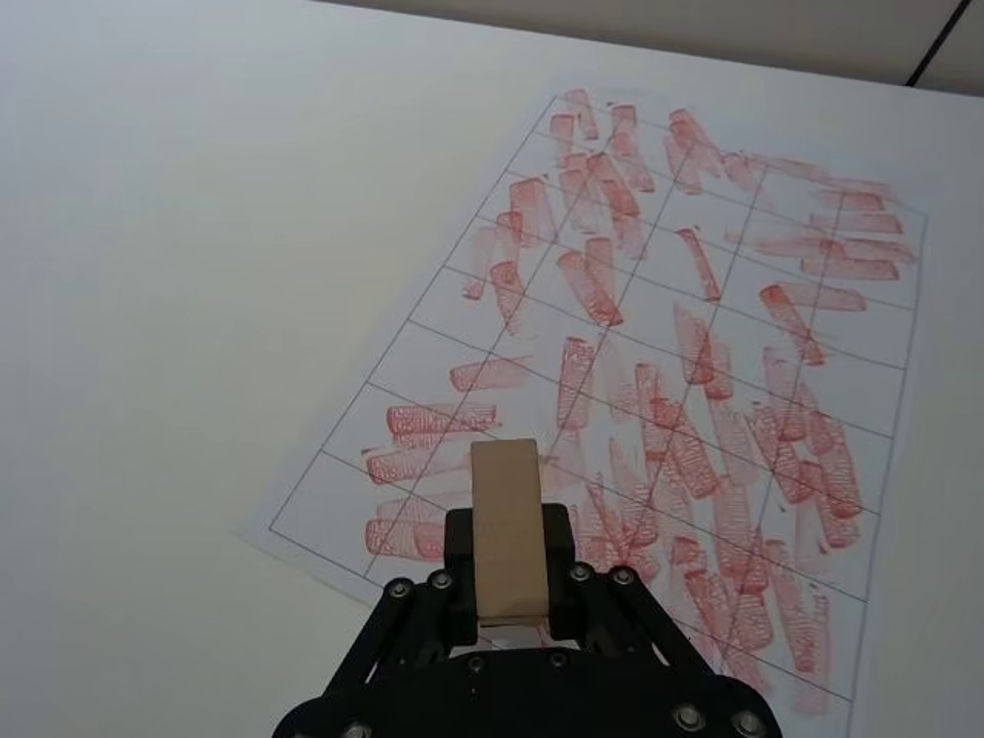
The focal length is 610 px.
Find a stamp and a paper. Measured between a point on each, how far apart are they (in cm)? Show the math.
Stamp: at (508, 525), depth ≈ 14.5 cm
Paper: at (708, 308), depth ≈ 25.4 cm
Offset in the image plane ≈ 10.8 cm
Depth offset = 25.4 − 14.5 = 10.9 cm
Total distance = √(offset in the image plane² + depth offset²) = √(10.8² + 10.9²) = 15.3 cm
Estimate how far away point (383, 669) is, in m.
0.122
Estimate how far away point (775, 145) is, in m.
0.305
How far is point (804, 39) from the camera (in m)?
0.329
